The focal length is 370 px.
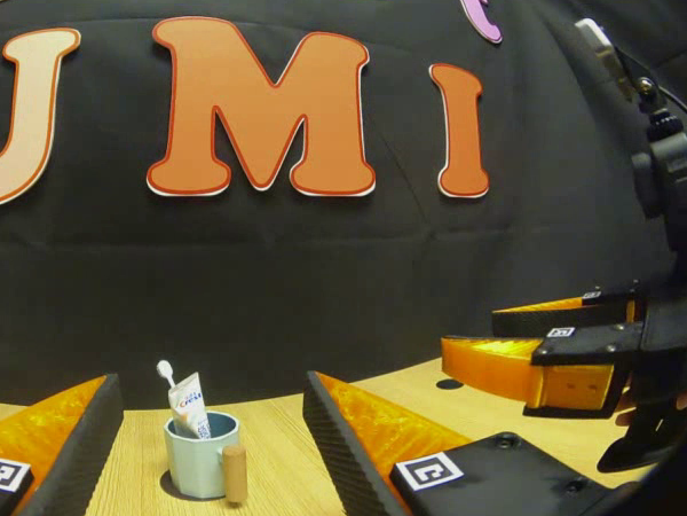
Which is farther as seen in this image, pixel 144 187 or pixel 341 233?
pixel 341 233

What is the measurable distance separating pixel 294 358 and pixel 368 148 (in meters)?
0.420

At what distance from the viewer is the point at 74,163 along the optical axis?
0.376 m

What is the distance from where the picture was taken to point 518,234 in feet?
2.894

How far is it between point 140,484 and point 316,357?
1.239 ft

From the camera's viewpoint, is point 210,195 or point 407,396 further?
point 407,396

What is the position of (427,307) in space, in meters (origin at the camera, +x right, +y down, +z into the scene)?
(0.179, 0.116, 0.743)

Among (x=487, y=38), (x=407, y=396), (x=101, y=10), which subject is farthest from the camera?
(x=487, y=38)

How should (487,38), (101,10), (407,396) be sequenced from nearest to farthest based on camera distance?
(101,10) → (407,396) → (487,38)

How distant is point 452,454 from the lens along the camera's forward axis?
3.26 inches

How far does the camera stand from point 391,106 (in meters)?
0.622

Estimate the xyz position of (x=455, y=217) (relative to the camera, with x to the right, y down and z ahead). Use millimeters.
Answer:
(241, -88, 748)

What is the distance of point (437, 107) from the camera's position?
68.5 cm

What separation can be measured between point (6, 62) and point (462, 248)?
0.932 meters

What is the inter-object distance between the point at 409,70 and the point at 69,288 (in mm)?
743

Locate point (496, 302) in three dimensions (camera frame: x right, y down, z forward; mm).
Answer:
(396, 129, 869)

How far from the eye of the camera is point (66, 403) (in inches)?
3.60

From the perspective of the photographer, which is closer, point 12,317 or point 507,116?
point 12,317

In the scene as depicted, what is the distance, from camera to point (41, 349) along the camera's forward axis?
38.9cm

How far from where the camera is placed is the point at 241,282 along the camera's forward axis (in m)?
0.530

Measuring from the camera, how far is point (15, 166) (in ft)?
1.080

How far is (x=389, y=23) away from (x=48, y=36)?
63.9 centimetres

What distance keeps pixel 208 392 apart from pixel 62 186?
0.435 meters
